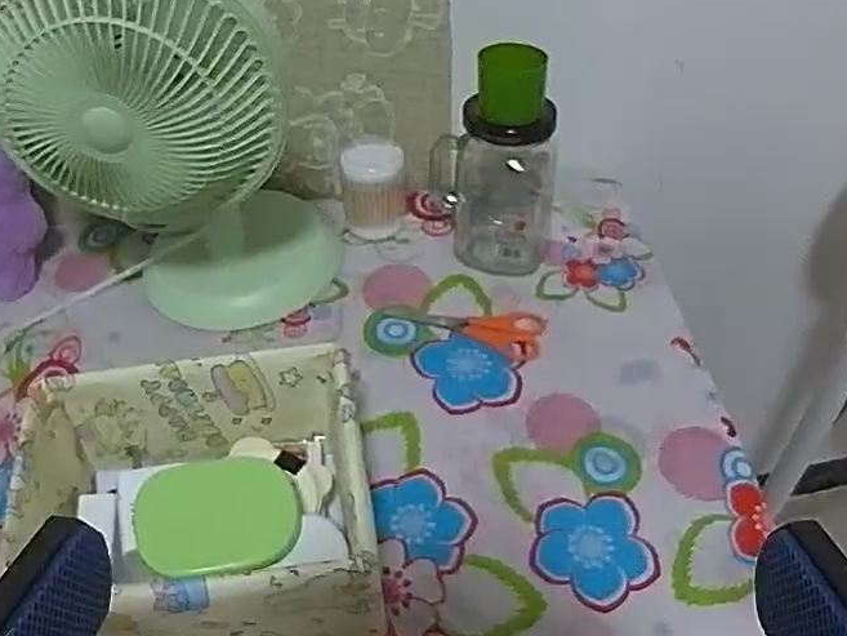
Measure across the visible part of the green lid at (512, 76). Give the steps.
Physical size ≈ 6.3 cm
Opposite edges: (512, 43), (512, 127)
Size in the image = 127 - 43 = 84 px
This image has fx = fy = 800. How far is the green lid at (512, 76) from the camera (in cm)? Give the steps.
Distance from the camera = focal length * physical size / size in the image = 800 * 6.3 / 84 = 60.0 cm
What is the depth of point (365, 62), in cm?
67.6
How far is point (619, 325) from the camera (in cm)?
61.6
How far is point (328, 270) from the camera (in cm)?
66.2
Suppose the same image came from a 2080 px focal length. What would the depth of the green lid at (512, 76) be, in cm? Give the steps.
Distance from the camera = focal length * physical size / size in the image = 2080 * 6.3 / 84 = 156.0 cm
